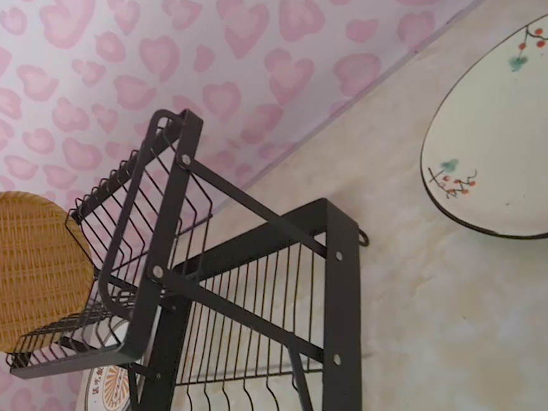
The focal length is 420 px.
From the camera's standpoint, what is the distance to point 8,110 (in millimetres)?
617

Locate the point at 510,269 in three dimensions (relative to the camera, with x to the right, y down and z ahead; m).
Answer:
(0.172, 0.048, 0.391)

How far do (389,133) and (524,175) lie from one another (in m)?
0.164

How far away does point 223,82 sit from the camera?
2.059 ft

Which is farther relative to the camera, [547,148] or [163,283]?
[547,148]

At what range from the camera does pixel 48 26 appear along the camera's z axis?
0.540m

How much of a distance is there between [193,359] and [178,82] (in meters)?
0.381

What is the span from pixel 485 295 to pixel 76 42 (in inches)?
21.58

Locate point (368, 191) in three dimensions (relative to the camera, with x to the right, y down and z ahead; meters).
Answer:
(0.097, -0.013, 0.532)

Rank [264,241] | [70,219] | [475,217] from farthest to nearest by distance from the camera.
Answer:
1. [264,241]
2. [70,219]
3. [475,217]

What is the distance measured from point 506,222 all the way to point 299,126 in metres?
0.347

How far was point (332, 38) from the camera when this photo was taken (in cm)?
60.1

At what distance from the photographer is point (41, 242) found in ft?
1.451

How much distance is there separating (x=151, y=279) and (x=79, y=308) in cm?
24.3

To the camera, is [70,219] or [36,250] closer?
[36,250]

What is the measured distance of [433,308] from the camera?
0.413 m

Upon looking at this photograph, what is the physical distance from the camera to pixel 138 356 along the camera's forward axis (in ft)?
0.840

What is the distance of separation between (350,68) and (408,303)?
0.326 metres

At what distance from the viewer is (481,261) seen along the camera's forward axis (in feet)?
1.339

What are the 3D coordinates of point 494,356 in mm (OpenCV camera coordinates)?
(153, 106, 366)

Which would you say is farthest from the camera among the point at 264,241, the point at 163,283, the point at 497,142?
the point at 264,241

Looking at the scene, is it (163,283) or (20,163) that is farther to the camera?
(20,163)

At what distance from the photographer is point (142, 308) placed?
263mm
